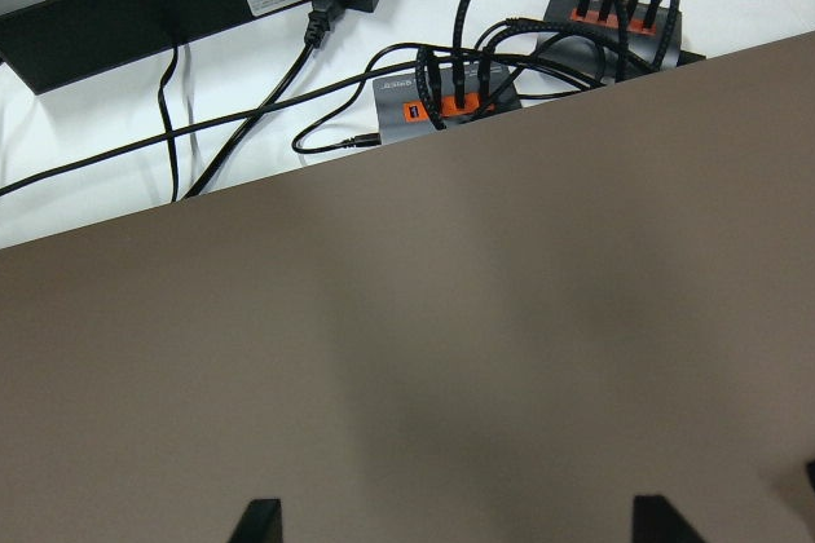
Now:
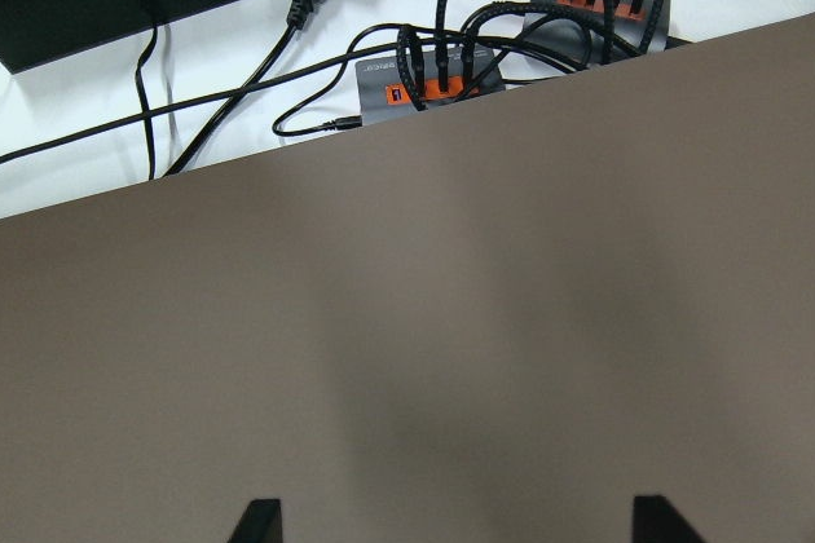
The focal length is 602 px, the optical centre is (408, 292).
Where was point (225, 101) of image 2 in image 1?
[245, 120]
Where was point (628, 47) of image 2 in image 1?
[641, 63]
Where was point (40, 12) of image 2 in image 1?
[65, 35]
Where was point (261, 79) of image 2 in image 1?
[280, 98]
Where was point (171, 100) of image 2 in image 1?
[192, 119]
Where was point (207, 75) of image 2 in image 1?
[227, 94]
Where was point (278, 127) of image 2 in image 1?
[297, 144]
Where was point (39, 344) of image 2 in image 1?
[71, 363]
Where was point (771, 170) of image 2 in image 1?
[787, 185]
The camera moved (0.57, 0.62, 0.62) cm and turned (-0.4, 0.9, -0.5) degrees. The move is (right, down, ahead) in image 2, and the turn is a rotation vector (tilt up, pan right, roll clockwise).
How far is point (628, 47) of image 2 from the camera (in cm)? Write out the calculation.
Same point in image 1: (641, 63)
Lens distortion: small
Corrected for the turn = (641, 63) rotated by (0.4, -0.9, 0.5) degrees = (633, 62)
Shift in y = 62 - 47 = 15 px
Pixels from centre = 62 - 292 = -230 px
Depth = (focal length * move down - pixels from centre * move ahead) / shift = (602 * 0.62 - (-230) * 0.62) / 15 = (373.24 - (-142.6)) / 15 = 515.84 / 15 = 34.4 cm
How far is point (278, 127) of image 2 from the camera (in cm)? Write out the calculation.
Same point in image 1: (297, 144)
Lens distortion: small
Corrected for the turn = (297, 144) rotated by (0.4, -0.9, 0.5) degrees = (288, 138)
Shift in y = 138 - 127 = 11 px
Pixels from centre = 138 - 292 = -154 px
Depth = (focal length * move down - pixels from centre * move ahead) / shift = (602 * 0.62 - (-154) * 0.62) / 11 = (373.24 - (-95.48)) / 11 = 468.72 / 11 = 42.6 cm
